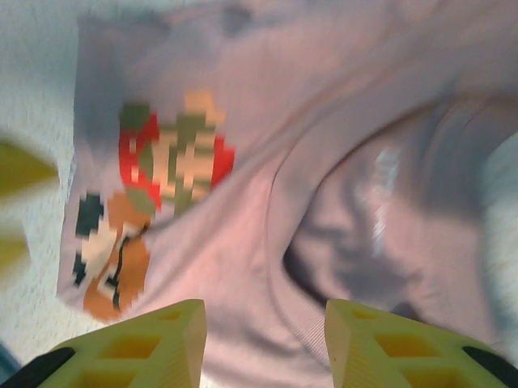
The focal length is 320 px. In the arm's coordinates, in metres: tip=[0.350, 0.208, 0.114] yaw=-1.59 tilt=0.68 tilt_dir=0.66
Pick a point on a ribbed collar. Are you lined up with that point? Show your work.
Ribbed collar: pixel (312, 331)
Where the gripper would land if it went straight down: (343, 263)
Gap right in the picture ≈ -0.017 m
Gap up in the picture ≈ -0.038 m
Picture right, in the arm's axes = (cos(yaw), sin(yaw)) = (cos(-1.59), sin(-1.59)) = (-0.019, -1.000)
Picture up, in the arm's axes = (-sin(yaw), cos(yaw)) = (1.000, -0.019)
Move = gap right × picture right + gap up × picture up = -0.017 × (-0.019, -1.000) + (-0.038) × (1.000, -0.019) = (-0.038, 0.018) m
Target = tip + move = (0.350, 0.208) + (-0.038, 0.018) = (0.312, 0.226) m
Length of the move = √((-0.038)² + 0.018²) = 0.042 m
Lined up (within 0.02 m)? 0.042 ≥ 0.02, so no
